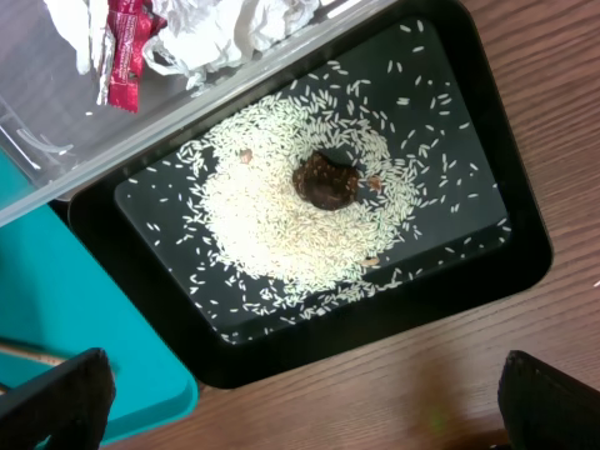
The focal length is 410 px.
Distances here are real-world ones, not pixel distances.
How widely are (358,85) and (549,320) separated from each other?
0.23 metres

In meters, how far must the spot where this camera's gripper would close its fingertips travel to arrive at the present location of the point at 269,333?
0.26

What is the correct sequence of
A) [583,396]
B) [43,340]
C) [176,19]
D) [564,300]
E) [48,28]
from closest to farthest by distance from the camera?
[583,396], [176,19], [48,28], [564,300], [43,340]

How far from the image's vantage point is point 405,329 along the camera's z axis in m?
0.28

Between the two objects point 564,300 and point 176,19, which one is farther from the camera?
point 564,300

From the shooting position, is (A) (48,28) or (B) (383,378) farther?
(B) (383,378)

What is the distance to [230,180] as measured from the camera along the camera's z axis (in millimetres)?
284

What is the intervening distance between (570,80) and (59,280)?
1.319 feet

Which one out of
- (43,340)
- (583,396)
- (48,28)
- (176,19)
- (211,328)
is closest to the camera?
(583,396)

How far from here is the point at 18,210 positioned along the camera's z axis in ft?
0.66

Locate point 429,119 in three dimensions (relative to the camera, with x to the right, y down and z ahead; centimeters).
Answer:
(8.1, -6.6, 25.2)

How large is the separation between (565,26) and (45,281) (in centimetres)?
41.8

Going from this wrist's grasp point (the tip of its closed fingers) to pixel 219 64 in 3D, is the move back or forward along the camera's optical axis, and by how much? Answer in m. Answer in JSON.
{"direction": "forward", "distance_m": 0.081}

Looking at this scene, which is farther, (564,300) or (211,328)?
(211,328)

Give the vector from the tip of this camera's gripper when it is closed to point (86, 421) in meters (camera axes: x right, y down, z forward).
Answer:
(-0.046, 0.007, -0.009)

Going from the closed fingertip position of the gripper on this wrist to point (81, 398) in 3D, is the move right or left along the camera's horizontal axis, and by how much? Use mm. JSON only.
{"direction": "left", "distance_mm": 46}

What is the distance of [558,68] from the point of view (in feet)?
0.77

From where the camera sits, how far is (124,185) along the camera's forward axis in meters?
0.30

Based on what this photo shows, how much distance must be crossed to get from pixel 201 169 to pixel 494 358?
0.28m

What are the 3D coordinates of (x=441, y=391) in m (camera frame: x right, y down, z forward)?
(0.125, 0.147, 0.354)

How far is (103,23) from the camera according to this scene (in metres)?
0.21

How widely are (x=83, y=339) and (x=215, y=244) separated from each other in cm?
17.3

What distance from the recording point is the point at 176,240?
31.2 centimetres

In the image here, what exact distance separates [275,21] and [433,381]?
31.0cm

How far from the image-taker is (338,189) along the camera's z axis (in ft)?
0.84

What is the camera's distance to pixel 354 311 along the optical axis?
12.54 inches

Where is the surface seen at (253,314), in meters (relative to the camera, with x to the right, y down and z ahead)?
(-0.039, 0.074, 0.337)
